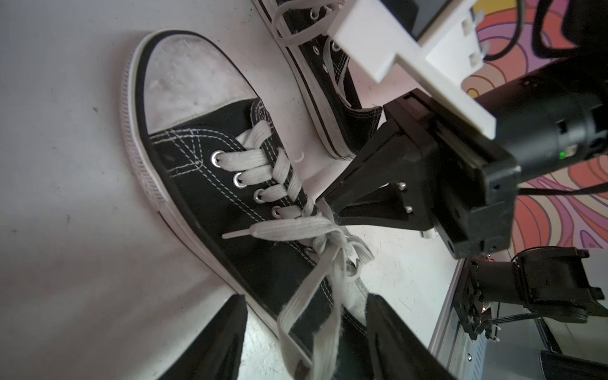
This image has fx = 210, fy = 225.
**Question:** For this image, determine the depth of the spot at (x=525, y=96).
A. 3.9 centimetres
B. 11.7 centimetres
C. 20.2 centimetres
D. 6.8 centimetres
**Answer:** B. 11.7 centimetres

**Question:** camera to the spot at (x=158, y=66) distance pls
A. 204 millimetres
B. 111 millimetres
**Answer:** B. 111 millimetres

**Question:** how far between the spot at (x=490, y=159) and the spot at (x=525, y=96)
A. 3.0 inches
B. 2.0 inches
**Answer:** B. 2.0 inches

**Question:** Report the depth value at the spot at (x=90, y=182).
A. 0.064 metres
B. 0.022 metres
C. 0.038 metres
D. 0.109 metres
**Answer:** D. 0.109 metres

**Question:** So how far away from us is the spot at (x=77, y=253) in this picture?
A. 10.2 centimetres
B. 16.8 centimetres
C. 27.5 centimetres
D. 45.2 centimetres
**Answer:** A. 10.2 centimetres

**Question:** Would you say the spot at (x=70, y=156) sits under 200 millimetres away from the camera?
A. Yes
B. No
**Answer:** A. Yes

